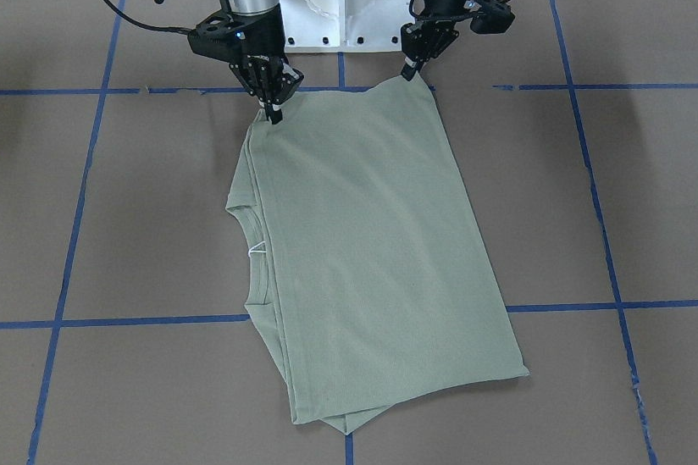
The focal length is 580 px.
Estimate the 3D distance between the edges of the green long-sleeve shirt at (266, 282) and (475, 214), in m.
0.331
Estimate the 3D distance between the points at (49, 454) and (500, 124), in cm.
80.9
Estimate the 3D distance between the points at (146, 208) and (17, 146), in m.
0.244
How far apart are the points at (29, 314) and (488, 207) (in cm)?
68.2
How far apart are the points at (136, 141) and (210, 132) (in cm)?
11.5
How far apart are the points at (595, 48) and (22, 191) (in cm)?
99.0
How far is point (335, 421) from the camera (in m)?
0.766
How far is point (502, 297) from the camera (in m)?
0.852
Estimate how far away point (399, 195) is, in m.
0.900
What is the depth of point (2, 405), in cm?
76.2
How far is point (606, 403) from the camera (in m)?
0.798
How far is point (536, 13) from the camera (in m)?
1.093
